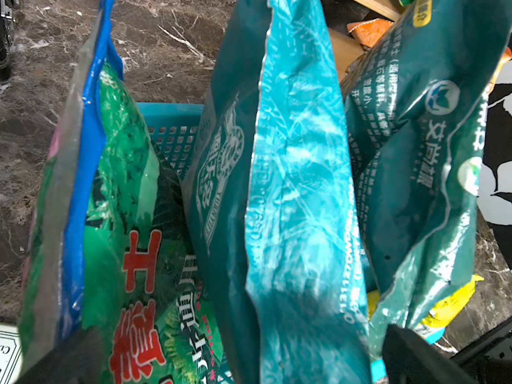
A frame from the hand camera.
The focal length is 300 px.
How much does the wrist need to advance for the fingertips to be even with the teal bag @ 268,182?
Roughly 3.0cm ahead of the tips.

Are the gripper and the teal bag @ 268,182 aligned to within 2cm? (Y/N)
N.

